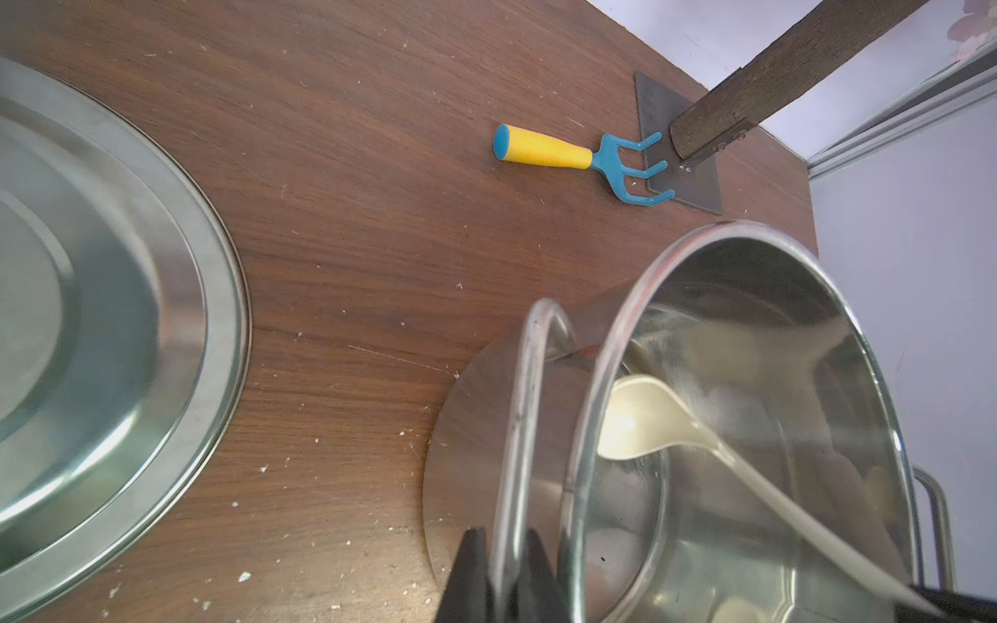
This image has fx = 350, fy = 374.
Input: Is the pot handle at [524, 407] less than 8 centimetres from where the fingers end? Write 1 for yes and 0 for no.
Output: 1
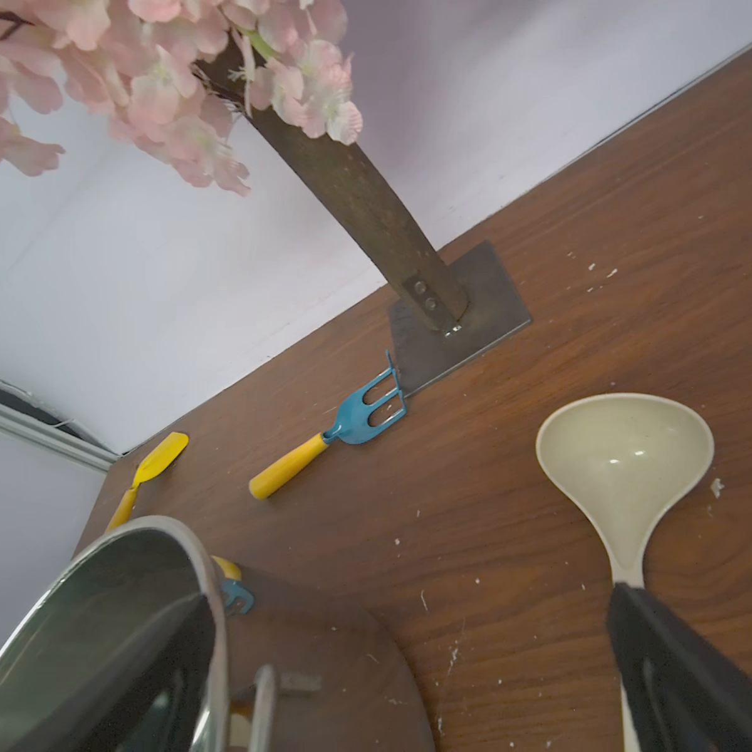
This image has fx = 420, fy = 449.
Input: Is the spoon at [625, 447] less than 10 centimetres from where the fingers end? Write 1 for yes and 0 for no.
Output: 0
